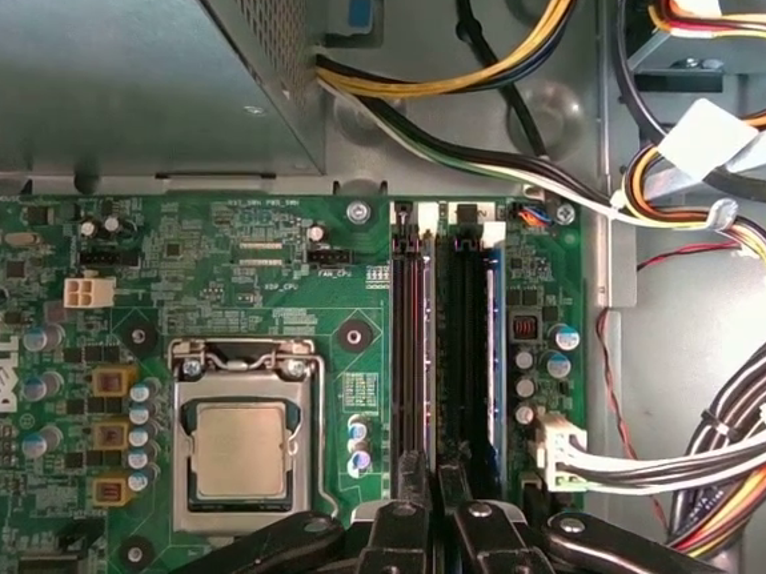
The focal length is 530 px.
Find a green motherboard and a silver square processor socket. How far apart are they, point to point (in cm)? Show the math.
Green motherboard: pixel (157, 333), depth ≈ 18.4 cm
Silver square processor socket: pixel (237, 437), depth ≈ 17.8 cm
Offset across the image ≈ 4.5 cm
Depth offset = 18.4 - 17.8 = 0.6 cm
Distance = √(offset across the image² + depth offset²) = √(4.5² + 0.6²) = 4.5 cm
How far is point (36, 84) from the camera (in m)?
0.10
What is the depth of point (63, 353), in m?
0.18
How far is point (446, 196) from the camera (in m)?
0.19
